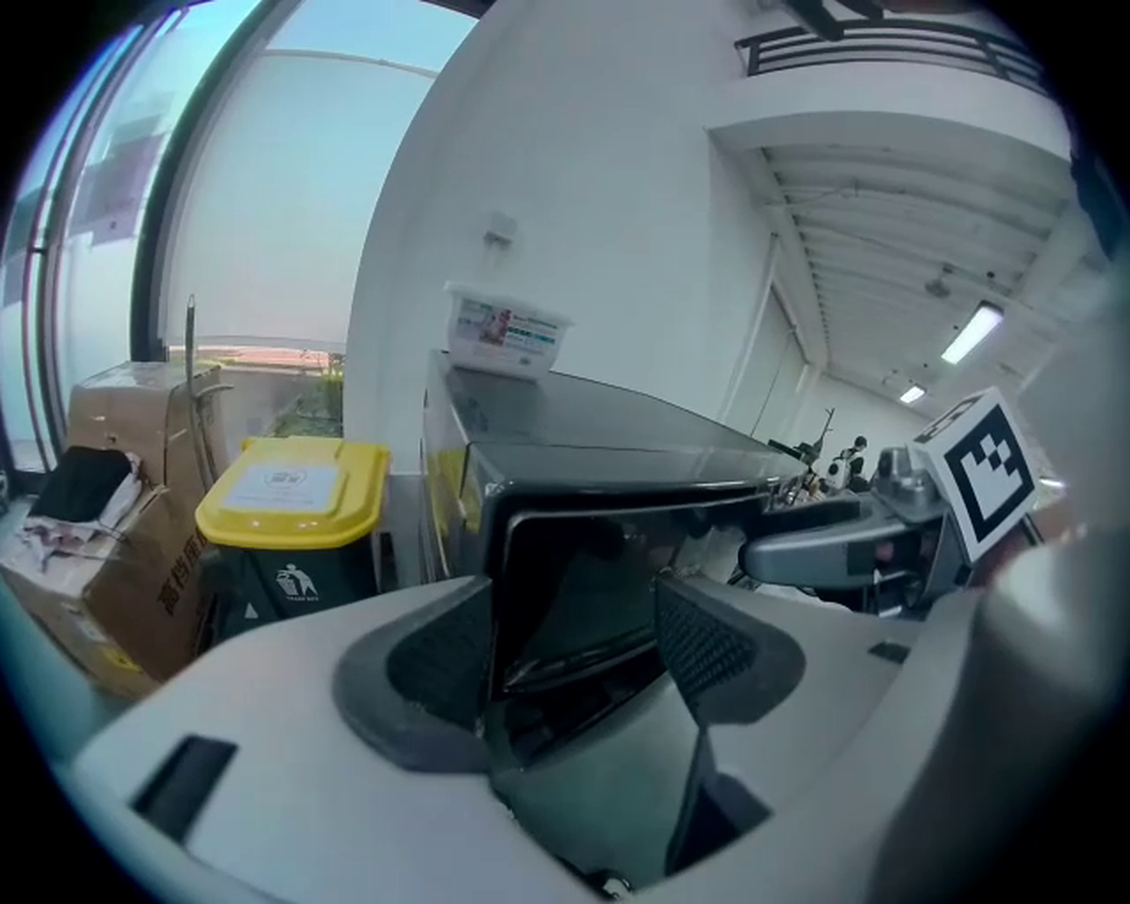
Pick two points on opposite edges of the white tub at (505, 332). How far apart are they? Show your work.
True size: about 13.5 cm
Edges: (448, 323), (556, 353)
Size in the image = sqrt((556 - 448)^2 + (353 - 323)^2) = 112 px
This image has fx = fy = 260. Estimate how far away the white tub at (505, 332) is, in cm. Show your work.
Distance from the camera = focal length * true size / size in the image = 260 * 13.5 / 112 = 31.3 cm
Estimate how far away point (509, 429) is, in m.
0.119
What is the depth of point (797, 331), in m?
2.762
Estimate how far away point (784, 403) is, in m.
3.584
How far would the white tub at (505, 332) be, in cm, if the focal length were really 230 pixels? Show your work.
Distance from the camera = focal length * true size / size in the image = 230 * 13.5 / 112 = 27.7 cm
